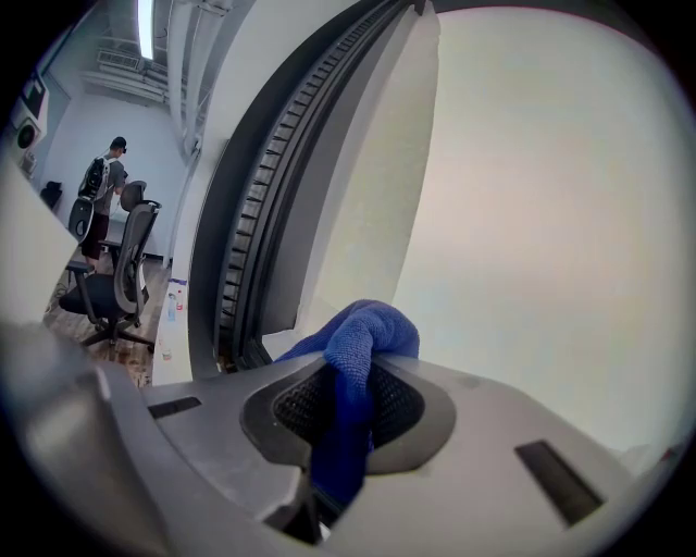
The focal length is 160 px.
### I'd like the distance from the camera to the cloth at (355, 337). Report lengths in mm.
Approximately 86 mm

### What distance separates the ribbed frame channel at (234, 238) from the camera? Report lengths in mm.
Approximately 115 mm

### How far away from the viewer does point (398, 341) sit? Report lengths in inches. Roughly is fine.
Approximately 4 in

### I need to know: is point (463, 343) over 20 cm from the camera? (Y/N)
N

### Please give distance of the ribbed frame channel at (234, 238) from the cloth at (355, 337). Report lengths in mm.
Approximately 119 mm

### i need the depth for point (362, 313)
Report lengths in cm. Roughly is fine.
Approximately 10 cm

